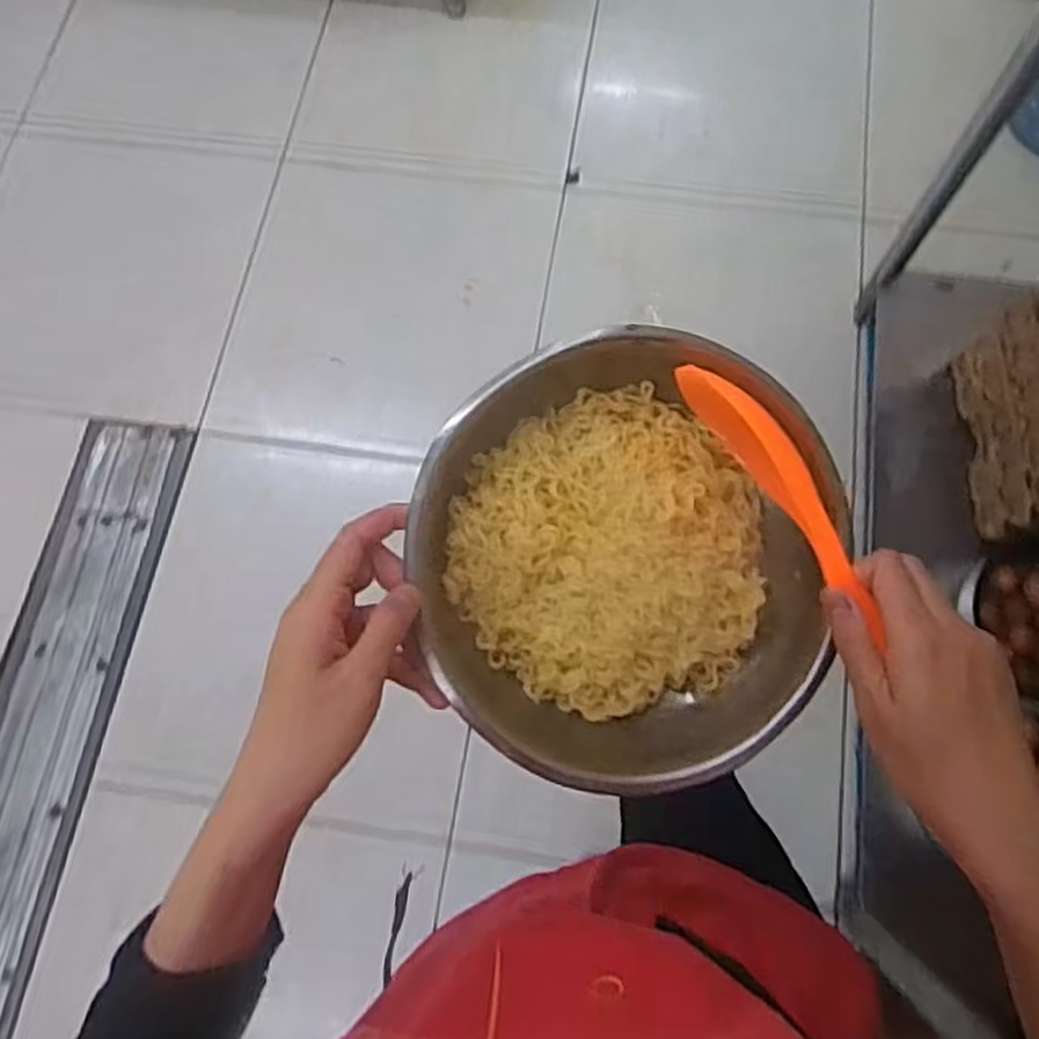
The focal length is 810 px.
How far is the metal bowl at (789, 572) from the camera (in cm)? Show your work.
Edge pixels: (631, 324), (631, 796)
Actual size ~ 24.6 cm
Size in the image = 796 - 324 = 472 px
Depth = focal length * actual size / size in the image = 810 * 24.6 / 472 = 42.2 cm
